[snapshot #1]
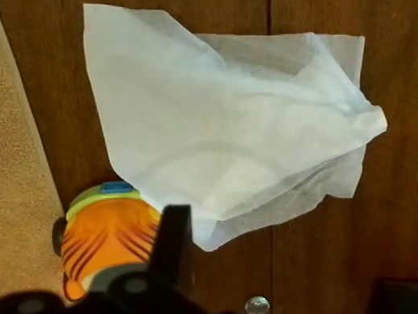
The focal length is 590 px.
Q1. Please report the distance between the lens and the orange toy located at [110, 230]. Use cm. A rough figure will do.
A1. 41 cm

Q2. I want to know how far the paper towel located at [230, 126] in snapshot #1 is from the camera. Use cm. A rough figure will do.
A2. 41 cm

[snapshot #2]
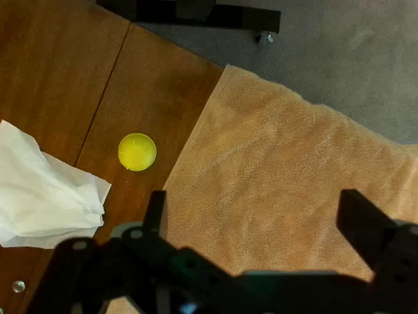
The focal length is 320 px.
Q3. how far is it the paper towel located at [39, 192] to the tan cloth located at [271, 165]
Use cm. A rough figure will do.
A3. 37 cm

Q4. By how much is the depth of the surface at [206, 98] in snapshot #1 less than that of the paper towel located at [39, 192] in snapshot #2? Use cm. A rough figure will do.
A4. 8 cm

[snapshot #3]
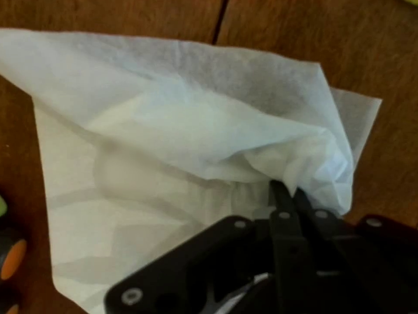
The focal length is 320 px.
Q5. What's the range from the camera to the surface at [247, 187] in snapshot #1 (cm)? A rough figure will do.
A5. 44 cm

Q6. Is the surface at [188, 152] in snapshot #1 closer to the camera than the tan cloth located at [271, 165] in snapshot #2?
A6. yes

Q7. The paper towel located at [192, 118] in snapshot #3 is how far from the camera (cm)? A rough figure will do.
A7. 15 cm

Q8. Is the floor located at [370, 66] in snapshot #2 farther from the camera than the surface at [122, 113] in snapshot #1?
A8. yes

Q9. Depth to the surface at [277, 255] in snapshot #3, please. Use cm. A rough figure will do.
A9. 9 cm

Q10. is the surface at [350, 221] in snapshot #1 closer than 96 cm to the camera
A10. yes

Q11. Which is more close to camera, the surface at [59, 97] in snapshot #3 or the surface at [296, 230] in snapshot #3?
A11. the surface at [296, 230] in snapshot #3

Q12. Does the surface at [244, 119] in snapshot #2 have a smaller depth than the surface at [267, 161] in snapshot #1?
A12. no

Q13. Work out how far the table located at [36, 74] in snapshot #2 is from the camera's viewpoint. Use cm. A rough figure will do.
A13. 46 cm

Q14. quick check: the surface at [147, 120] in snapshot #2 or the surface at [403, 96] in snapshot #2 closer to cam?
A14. the surface at [147, 120] in snapshot #2

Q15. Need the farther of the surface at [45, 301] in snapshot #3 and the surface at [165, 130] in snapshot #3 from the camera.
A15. the surface at [45, 301] in snapshot #3

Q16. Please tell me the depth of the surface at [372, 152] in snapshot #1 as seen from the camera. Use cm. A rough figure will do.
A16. 44 cm

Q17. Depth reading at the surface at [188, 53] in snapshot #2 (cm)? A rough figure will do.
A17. 48 cm

